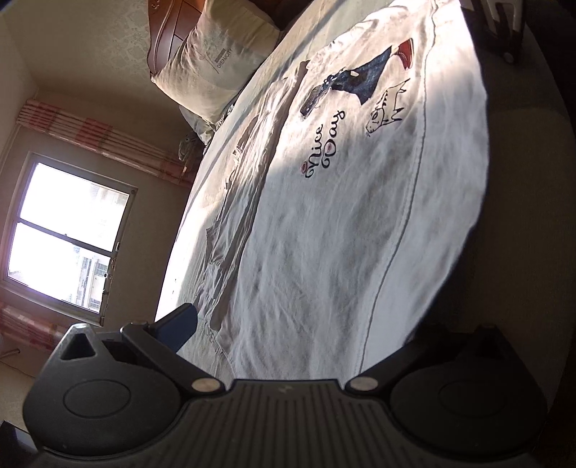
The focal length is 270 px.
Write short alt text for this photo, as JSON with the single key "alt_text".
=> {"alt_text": "Tilted view from a gripper camera of a pale printed garment laid out in a room with a pillow and a bright window."}
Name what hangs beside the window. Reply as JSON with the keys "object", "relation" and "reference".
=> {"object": "plaid curtains", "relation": "next to", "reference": "window"}
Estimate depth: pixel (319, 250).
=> 212 mm
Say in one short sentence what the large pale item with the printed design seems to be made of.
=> It seems to be made of soft woven or knitted fabric.
